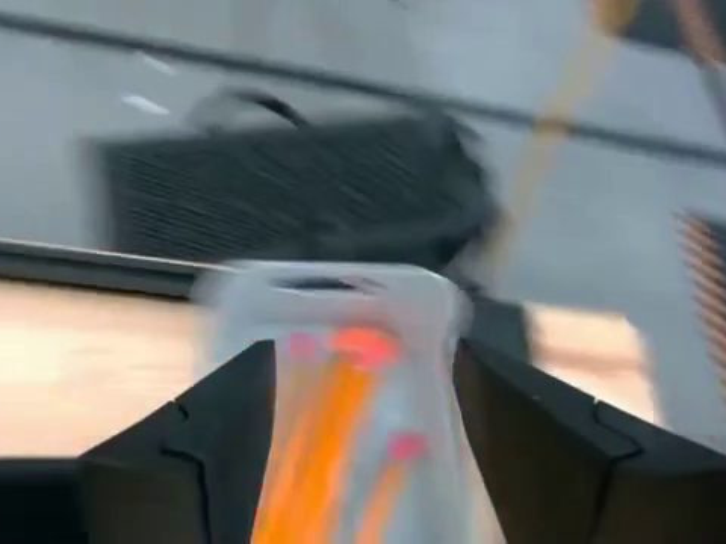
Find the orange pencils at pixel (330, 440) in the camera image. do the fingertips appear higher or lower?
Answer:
Higher.
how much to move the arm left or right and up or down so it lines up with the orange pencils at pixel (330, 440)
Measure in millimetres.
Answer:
2 mm left, 138 mm down.
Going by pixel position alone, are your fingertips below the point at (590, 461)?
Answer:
No.
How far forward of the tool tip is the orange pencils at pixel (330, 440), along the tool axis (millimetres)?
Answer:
141 mm.
